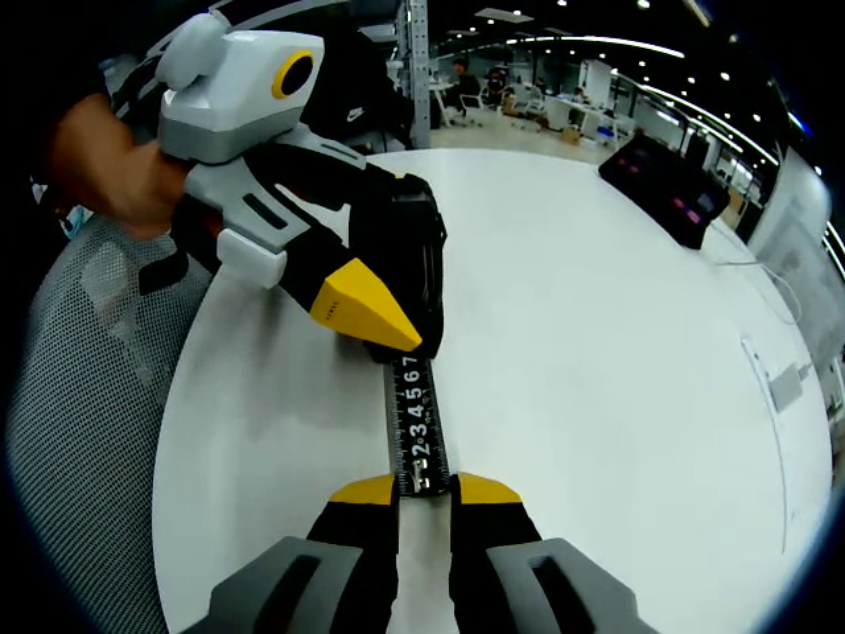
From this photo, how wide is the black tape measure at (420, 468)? Approximately 26 mm
